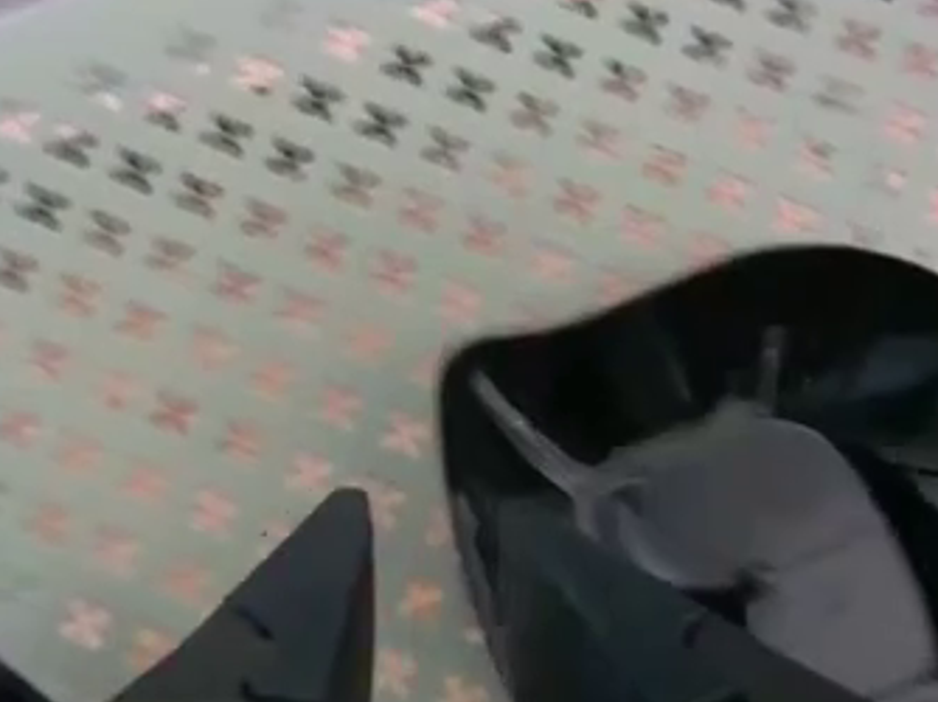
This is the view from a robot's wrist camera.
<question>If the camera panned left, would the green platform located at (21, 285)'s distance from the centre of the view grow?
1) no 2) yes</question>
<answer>1</answer>
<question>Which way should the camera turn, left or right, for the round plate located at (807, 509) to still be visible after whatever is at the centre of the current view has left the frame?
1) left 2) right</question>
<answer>2</answer>
